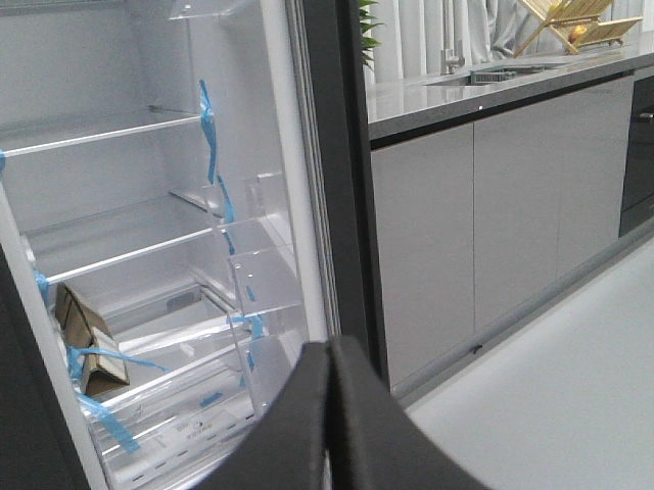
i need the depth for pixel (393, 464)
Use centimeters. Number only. 6.7
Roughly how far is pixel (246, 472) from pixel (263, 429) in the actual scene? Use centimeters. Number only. 1.1
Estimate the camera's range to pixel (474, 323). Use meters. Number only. 1.582
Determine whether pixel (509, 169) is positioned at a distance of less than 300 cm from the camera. yes
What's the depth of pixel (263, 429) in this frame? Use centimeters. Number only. 7.7
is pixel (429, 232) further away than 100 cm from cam yes
